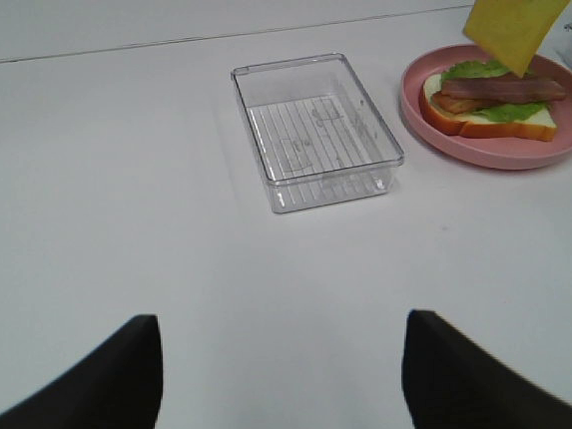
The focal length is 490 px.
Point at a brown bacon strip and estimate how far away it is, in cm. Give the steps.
Position in the image: (507, 89)
Edges: (443, 82), (565, 93)
Apparent size = √((565 - 443)² + (93 - 82)²) = 122 px
Real size ≈ 13.7 cm
Distance = focal length · real size / apparent size = 490 · 13.7 / 122 = 55.0 cm
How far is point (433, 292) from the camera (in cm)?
42.0
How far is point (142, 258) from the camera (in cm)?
44.3
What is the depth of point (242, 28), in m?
0.709
